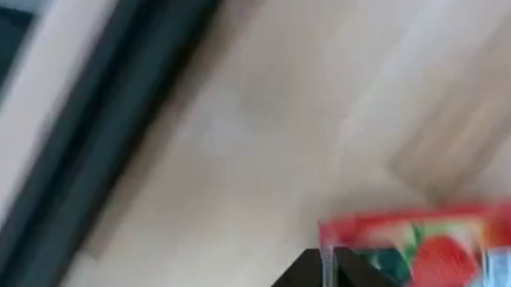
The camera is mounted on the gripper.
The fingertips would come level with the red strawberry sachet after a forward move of 0.007 meters.
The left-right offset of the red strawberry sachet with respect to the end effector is 0.041 meters to the right.
